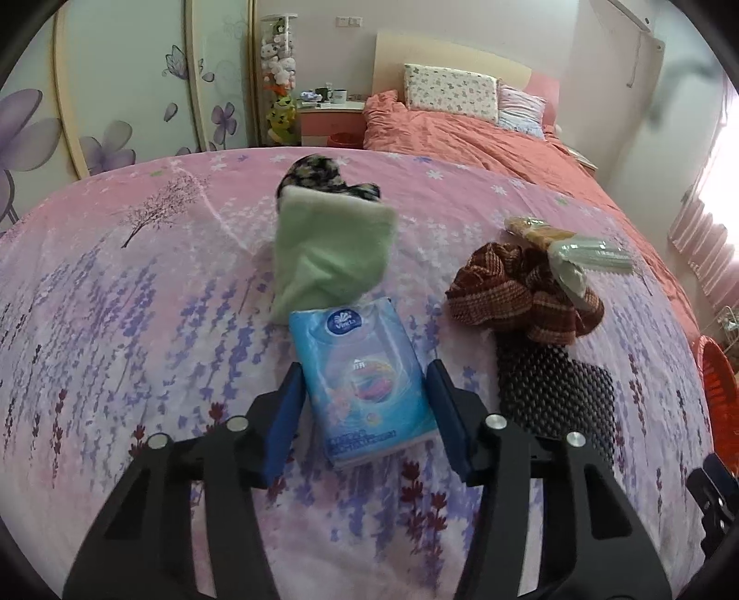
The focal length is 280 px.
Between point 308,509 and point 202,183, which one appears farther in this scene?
point 202,183

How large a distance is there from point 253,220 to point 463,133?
150.9 centimetres

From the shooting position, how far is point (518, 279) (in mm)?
151

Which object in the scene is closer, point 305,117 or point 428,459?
point 428,459

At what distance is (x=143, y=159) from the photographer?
2.490 ft

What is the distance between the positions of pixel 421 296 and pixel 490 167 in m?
1.129

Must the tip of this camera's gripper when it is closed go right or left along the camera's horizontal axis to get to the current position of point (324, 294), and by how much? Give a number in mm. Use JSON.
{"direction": "left", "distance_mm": 21}

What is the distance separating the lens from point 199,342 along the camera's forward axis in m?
0.141

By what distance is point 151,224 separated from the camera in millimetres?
209

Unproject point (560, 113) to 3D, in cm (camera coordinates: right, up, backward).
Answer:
(169.1, 164.7, -163.5)

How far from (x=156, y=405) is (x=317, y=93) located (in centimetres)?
214.2

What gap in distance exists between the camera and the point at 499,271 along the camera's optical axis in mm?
150

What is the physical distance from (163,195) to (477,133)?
1657 mm

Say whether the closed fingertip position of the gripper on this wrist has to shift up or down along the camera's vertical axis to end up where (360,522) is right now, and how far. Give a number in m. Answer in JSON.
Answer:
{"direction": "down", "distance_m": 0.059}

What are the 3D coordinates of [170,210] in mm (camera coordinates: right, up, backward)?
(-198, 91, -224)

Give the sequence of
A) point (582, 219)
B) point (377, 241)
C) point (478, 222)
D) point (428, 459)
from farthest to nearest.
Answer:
point (582, 219) → point (478, 222) → point (377, 241) → point (428, 459)

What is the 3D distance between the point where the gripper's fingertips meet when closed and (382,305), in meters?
0.033

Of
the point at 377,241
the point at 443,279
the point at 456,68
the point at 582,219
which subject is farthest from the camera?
the point at 456,68

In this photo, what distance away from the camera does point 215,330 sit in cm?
14.8

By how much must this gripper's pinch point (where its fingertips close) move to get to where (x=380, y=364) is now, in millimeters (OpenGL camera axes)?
(5, 9, 16)

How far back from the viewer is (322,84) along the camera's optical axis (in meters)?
1.618

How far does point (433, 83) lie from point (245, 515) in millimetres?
2087

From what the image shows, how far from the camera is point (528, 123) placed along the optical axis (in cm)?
154.1

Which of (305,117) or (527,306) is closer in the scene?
(527,306)

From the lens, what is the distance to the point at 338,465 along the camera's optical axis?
9.7 cm

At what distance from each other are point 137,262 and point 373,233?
198mm

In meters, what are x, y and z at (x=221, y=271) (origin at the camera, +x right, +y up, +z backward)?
(-0.101, 0.021, -0.177)
